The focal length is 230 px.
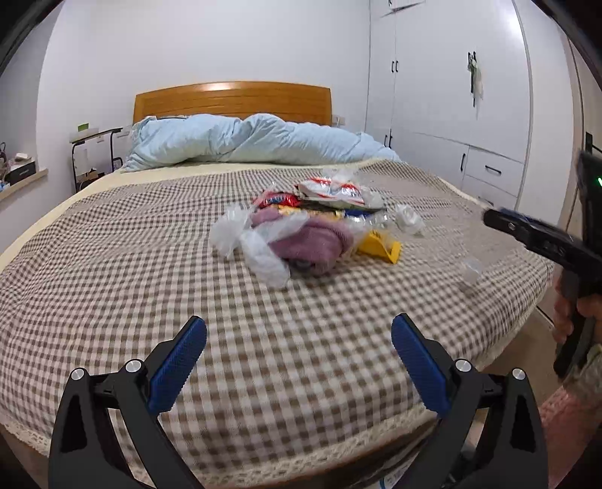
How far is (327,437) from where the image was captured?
126 mm

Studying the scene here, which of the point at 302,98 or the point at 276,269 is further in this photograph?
the point at 302,98

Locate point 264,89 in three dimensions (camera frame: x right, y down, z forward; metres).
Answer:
(-0.285, -1.406, 1.619)

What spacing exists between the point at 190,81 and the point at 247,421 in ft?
7.289

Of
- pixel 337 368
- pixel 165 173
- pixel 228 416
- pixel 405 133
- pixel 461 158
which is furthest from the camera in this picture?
pixel 405 133

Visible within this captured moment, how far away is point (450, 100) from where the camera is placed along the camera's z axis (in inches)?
42.26

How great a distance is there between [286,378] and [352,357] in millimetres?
54

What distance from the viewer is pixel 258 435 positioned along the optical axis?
11.6 centimetres

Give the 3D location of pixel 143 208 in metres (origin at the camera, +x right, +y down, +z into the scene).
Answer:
(-0.350, -0.101, 0.438)

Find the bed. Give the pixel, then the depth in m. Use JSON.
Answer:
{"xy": [113, 285], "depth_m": 0.201}

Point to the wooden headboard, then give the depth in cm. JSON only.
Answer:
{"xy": [233, 100], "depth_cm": 159.1}

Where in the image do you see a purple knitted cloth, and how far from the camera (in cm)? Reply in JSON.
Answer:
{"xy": [312, 243], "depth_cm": 22.4}

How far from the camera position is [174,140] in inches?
36.50

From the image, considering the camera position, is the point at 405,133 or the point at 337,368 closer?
the point at 337,368

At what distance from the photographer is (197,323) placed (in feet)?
0.345

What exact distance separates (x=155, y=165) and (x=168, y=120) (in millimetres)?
320

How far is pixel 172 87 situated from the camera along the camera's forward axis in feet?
4.536

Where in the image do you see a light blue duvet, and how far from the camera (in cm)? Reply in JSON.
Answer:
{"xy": [244, 138], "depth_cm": 92.4}

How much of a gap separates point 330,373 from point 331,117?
2247 millimetres

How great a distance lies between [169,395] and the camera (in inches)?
2.65

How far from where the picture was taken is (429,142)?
4.585ft
